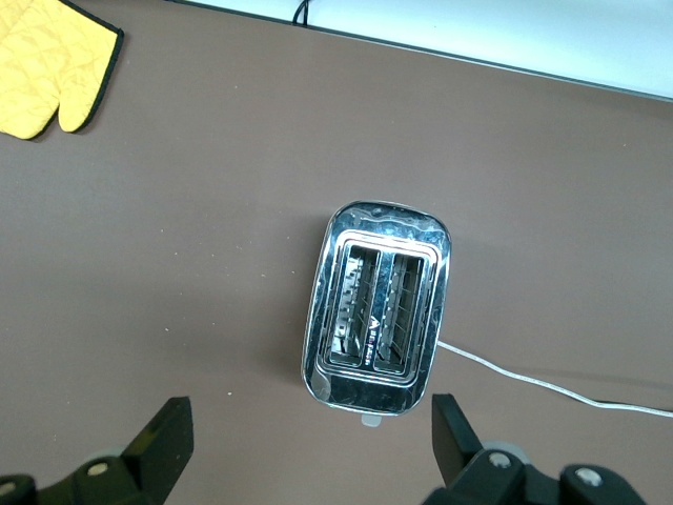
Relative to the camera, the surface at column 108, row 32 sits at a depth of 63.1 cm.
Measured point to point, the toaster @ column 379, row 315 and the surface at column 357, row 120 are 34.1 cm apart.
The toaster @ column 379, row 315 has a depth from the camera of 47.5 cm.
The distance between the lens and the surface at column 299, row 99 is 65.5 cm.
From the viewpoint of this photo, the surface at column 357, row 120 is 65.8 cm away.
